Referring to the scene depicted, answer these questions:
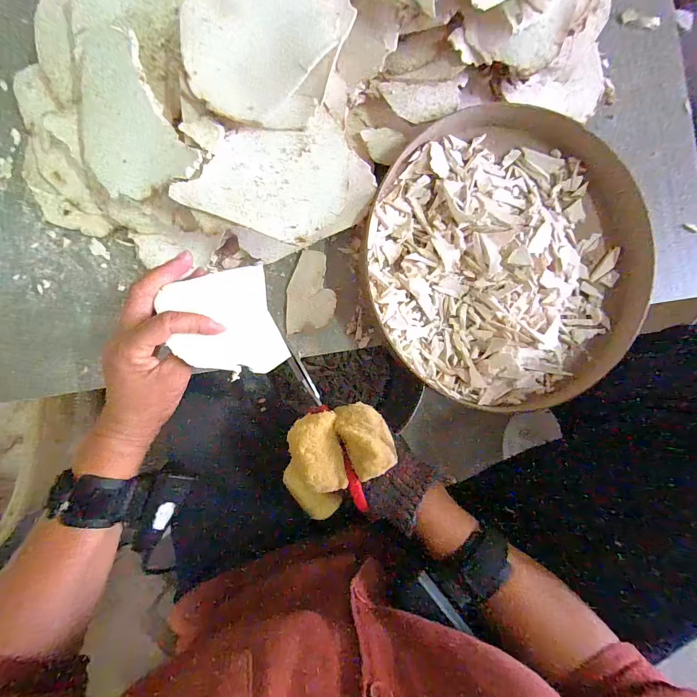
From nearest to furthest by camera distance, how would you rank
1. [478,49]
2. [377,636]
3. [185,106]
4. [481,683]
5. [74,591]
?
[481,683]
[377,636]
[74,591]
[185,106]
[478,49]

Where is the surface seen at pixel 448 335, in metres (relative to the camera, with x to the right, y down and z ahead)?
(0.106, -0.013, 0.377)

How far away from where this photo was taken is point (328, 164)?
294 mm

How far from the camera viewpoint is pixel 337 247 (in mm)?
378

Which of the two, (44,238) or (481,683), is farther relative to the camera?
(44,238)

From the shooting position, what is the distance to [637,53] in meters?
0.416

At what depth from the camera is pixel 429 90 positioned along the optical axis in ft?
1.157

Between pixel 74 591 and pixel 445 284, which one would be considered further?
pixel 445 284

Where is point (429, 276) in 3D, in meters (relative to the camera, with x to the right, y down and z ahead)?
(0.084, -0.075, 0.368)

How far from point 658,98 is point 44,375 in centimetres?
74.5

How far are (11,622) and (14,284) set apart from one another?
0.959ft

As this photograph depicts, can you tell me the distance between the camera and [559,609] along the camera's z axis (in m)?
0.257

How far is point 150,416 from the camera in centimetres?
28.3

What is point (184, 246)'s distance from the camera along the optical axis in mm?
348

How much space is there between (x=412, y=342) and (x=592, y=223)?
0.246 m

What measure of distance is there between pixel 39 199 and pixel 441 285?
41.5 cm

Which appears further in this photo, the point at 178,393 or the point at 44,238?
the point at 44,238

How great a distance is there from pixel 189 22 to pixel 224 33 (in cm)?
2.7

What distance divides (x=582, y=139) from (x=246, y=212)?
364 mm

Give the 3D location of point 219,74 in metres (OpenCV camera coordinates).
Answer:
(-0.101, -0.214, 0.277)

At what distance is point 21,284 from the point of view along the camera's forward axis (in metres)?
0.353

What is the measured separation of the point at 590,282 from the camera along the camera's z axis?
39.9 centimetres

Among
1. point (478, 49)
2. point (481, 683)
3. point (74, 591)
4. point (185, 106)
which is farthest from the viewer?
point (478, 49)
